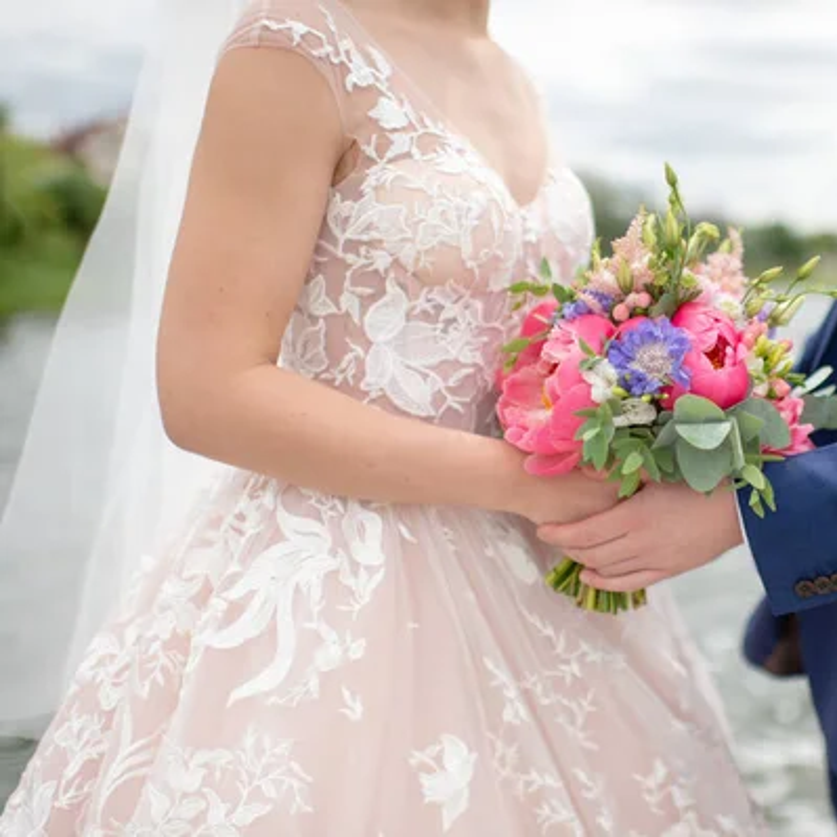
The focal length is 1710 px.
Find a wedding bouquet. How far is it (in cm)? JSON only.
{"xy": [661, 372], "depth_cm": 122.8}
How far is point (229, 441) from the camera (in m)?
1.266
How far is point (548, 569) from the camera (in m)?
1.408
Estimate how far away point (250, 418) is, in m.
1.253
